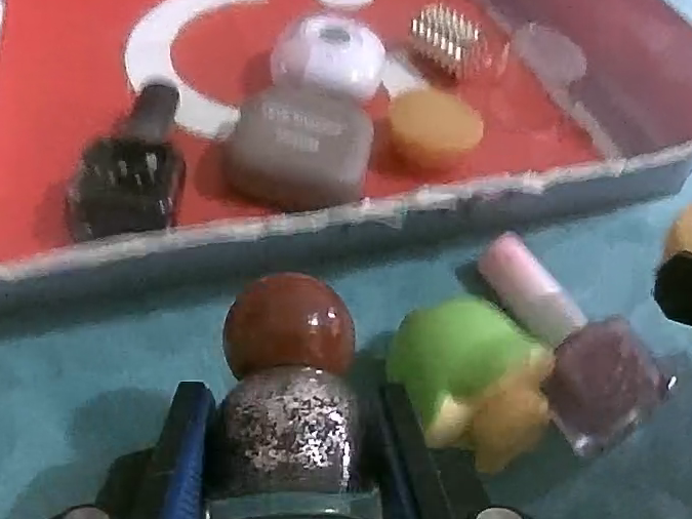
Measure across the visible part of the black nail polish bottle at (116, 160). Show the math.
Physical size ≈ 3.3 cm
Opposite edges: (79, 164), (182, 155)
Apparent size = √((182 - 79)² + (164 - 155)²) = 103 px
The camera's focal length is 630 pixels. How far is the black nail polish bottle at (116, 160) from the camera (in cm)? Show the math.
Depth = focal length × physical size / apparent size = 630 × 3.3 / 103 = 20.2 cm
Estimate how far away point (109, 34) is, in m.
0.280
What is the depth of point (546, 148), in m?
0.258
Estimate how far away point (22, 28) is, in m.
0.277
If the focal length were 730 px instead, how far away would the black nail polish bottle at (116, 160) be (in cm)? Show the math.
Depth = focal length × physical size / apparent size = 730 × 3.3 / 103 = 23.4 cm
